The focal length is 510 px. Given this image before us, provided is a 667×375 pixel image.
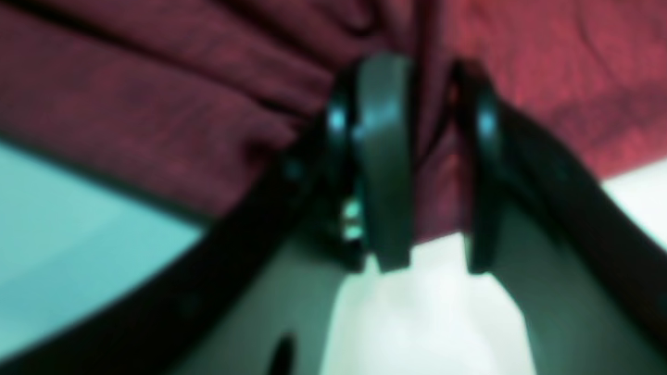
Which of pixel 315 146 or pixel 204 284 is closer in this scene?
pixel 204 284

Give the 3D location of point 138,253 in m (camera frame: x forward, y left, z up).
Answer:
(0.116, 0.039, -0.013)

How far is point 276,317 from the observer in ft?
0.24

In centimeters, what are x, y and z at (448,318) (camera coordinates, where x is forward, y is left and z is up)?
(13.1, -3.0, -3.4)

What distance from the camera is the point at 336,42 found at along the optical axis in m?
0.11

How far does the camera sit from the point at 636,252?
6.0cm

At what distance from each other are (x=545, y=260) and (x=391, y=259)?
33 mm

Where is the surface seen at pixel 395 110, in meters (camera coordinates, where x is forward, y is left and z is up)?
(0.085, -0.011, 0.013)

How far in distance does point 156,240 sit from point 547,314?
0.08 m

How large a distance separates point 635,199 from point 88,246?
0.13 m

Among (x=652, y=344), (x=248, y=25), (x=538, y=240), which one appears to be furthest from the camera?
(x=248, y=25)

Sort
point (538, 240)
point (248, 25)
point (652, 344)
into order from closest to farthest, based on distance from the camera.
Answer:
1. point (652, 344)
2. point (538, 240)
3. point (248, 25)

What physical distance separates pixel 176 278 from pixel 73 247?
5.9 cm

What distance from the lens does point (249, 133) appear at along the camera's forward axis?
0.11 meters

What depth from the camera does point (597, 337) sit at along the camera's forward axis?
0.06m

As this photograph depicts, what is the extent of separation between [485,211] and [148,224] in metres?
0.07

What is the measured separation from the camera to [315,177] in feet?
0.27

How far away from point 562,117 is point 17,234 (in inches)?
4.68

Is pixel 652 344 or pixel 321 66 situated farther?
pixel 321 66

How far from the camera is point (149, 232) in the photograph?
114 millimetres

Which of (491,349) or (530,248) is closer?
(530,248)

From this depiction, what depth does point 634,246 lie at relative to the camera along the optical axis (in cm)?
6.1

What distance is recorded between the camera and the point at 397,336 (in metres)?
0.13
